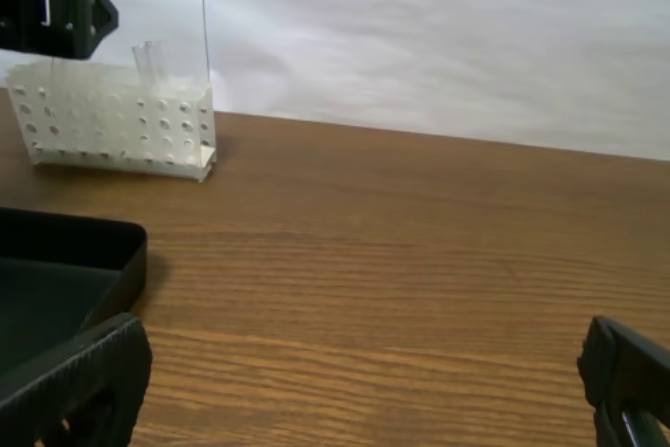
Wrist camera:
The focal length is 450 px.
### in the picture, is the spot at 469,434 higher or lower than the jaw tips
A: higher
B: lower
B

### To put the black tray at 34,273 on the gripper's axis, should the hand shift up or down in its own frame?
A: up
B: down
B

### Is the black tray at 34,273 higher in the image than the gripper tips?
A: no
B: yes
B

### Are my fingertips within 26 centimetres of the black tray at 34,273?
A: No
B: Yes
A

